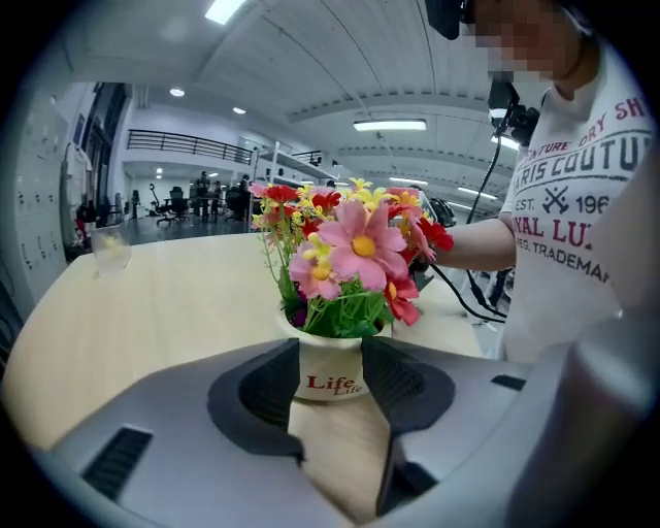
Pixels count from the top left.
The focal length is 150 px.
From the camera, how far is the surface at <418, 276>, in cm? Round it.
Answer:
25 centimetres
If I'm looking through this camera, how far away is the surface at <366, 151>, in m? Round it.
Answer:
3.74 metres
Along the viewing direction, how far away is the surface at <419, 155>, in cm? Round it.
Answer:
315 centimetres
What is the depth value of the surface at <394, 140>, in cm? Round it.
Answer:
299 centimetres
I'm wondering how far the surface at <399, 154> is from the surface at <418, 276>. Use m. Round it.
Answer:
4.54 metres
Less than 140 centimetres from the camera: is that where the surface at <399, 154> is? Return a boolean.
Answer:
False
